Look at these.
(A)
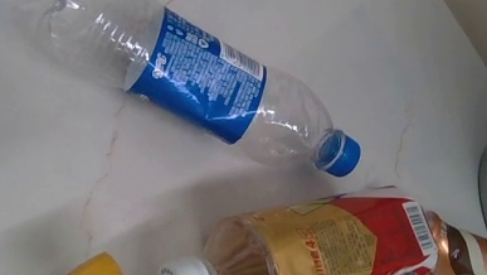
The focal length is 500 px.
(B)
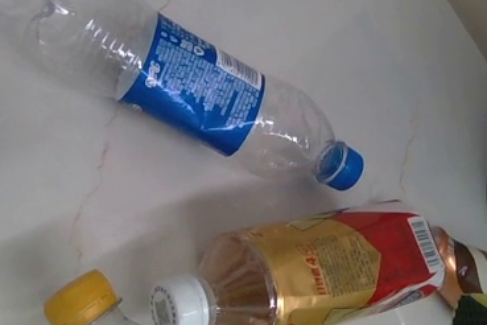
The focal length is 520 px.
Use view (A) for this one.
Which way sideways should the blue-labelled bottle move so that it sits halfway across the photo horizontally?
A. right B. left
A
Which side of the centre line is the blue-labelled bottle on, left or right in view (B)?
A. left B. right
A
